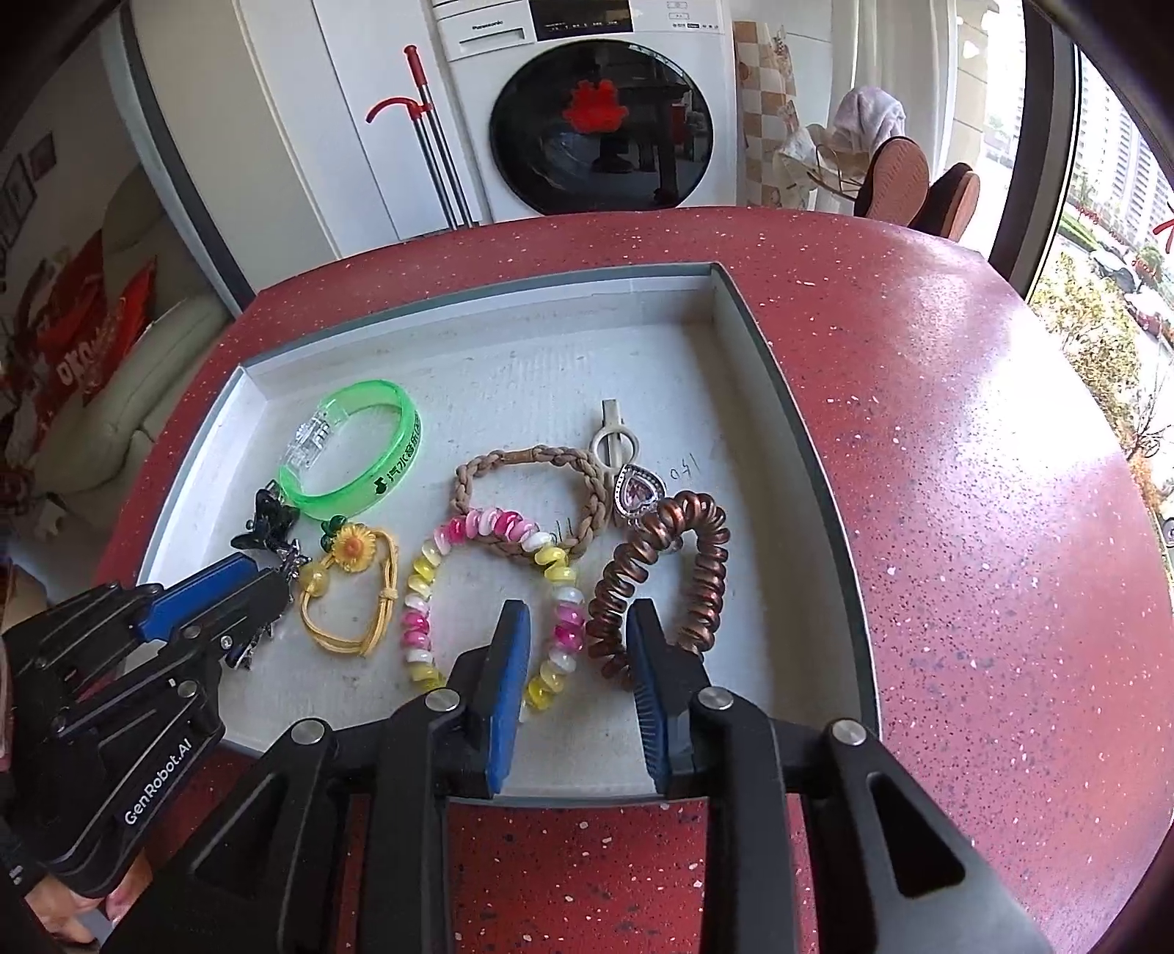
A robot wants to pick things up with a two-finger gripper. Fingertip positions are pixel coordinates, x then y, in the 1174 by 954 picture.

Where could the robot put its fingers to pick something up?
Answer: [[592, 835], [594, 749]]

